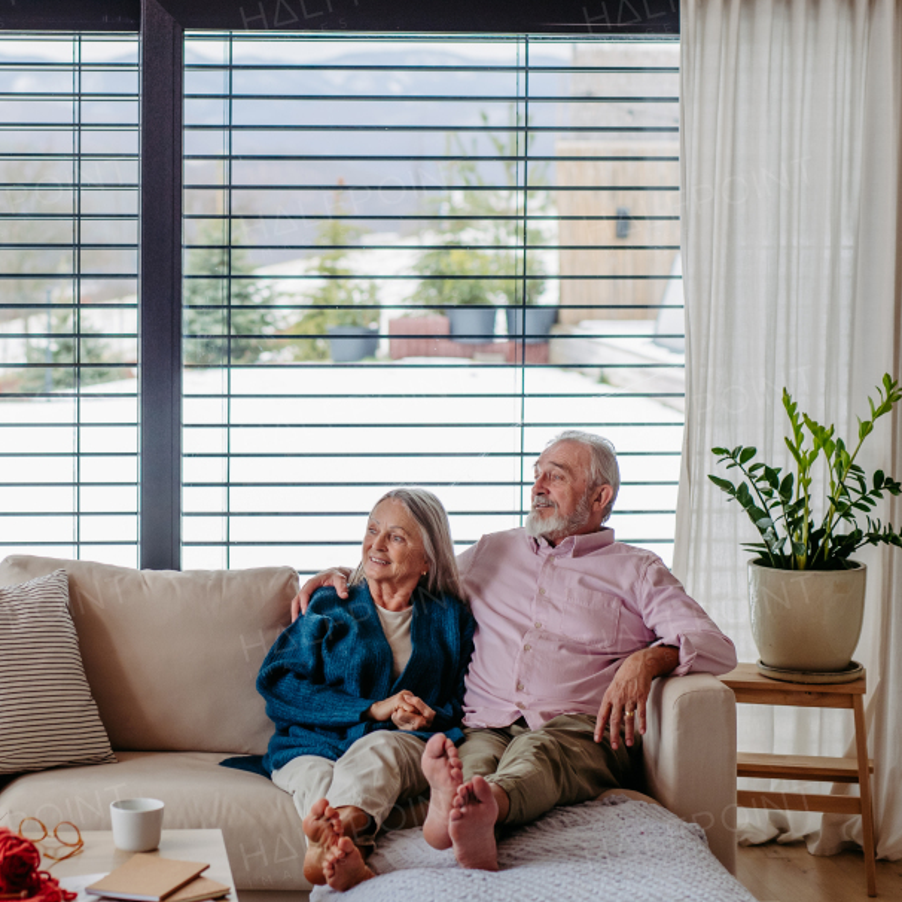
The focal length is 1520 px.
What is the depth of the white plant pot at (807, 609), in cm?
364.6
